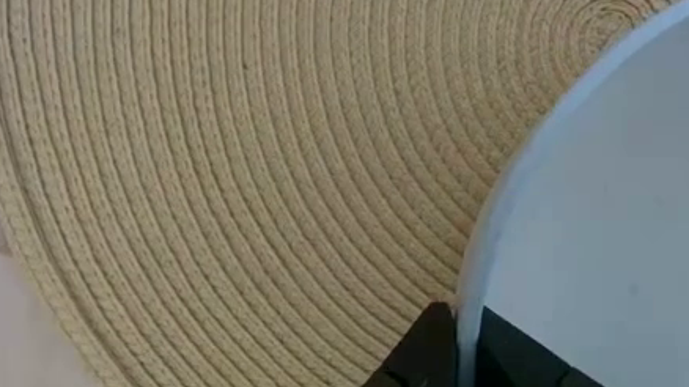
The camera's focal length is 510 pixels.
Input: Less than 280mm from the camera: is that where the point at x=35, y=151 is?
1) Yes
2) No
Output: 1
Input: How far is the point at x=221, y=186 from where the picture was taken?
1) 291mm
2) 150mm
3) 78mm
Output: 2
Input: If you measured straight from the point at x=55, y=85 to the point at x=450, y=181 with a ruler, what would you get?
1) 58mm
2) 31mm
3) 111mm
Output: 3
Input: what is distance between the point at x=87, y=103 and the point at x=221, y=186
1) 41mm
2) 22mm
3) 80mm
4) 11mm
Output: 1
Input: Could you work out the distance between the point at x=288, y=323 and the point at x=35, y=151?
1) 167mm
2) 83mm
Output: 2
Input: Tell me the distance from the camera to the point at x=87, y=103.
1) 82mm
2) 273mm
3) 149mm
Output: 3
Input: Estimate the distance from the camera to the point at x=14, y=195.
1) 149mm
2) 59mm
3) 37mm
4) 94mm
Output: 1
